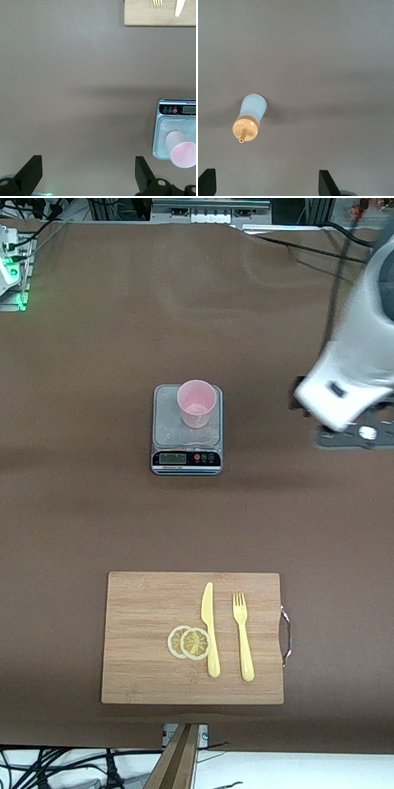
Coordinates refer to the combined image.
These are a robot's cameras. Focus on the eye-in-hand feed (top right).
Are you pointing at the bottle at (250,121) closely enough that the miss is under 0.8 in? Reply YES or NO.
NO

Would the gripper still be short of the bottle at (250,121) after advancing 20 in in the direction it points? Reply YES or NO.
NO

